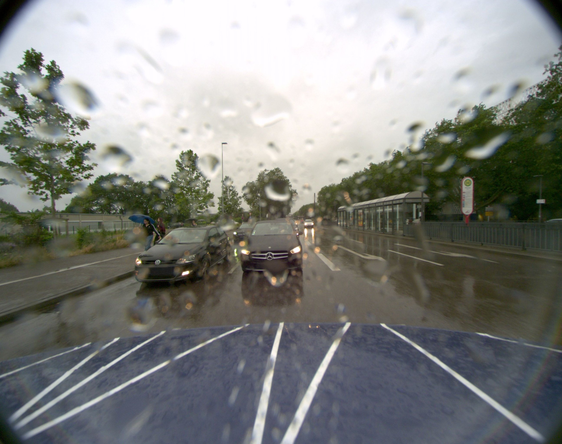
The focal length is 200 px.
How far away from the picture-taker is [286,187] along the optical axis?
63974 mm

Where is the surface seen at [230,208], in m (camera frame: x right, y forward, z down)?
(-8.51, 32.73, -2.65)

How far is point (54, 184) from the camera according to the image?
29.7ft

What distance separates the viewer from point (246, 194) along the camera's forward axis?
64.6m

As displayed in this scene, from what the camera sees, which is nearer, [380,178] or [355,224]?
[355,224]

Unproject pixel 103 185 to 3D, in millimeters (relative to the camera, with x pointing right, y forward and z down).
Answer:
(-49645, 54972, -10670)

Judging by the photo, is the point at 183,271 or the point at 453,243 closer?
the point at 183,271

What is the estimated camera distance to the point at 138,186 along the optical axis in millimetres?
59989

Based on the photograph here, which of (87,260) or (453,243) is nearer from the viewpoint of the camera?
(87,260)

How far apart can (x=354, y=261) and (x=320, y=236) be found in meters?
9.90

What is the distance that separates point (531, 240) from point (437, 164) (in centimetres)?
3352

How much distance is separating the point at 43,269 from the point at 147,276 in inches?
202

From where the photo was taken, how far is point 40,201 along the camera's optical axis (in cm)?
858

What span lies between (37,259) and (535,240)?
57.5 feet

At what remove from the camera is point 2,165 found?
7.94m

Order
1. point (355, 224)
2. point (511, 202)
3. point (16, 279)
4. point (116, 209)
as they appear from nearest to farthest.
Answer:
point (16, 279) → point (355, 224) → point (511, 202) → point (116, 209)

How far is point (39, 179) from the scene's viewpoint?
7.97 metres

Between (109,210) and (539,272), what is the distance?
8070 cm

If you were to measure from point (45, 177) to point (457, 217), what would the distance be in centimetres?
8876

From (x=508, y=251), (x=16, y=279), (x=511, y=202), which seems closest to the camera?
(x=16, y=279)

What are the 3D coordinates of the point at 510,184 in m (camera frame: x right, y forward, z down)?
(34.75, 30.02, -6.04)

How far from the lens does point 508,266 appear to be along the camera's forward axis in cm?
721

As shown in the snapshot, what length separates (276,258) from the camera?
5024 mm
